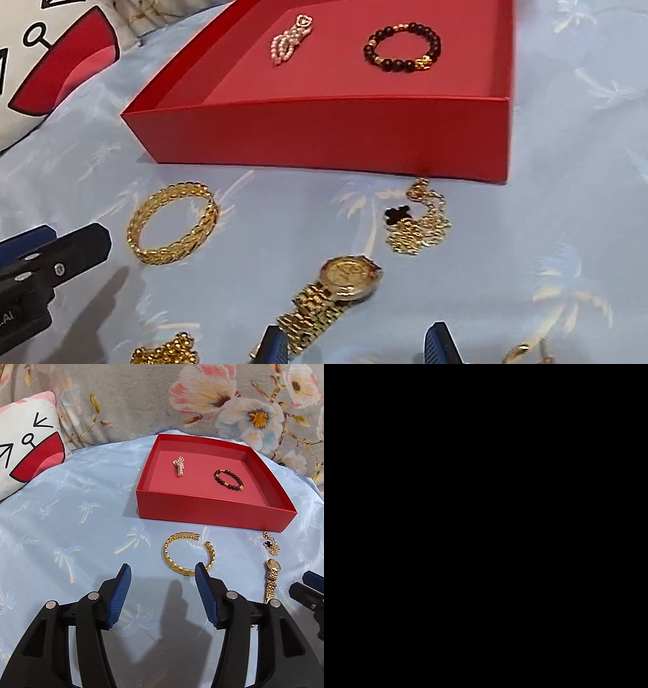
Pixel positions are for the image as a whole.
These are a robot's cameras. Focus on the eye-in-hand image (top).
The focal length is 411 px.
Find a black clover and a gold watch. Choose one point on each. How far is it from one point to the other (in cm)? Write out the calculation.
Black clover: at (397, 215), depth ~ 18.7 cm
Gold watch: at (334, 292), depth ~ 15.6 cm
Offset in the image plane ~ 4.1 cm
Depth offset = 18.7 - 15.6 = 3.1 cm
Total distance = sqrt(offset in the image plane**2 + depth offset**2) = sqrt(4.1**2 + 3.1**2) = 5.1 cm
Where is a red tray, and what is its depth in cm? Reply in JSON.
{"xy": [340, 137], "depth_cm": 19.5}
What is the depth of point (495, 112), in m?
0.155
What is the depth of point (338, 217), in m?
0.196
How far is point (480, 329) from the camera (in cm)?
14.2
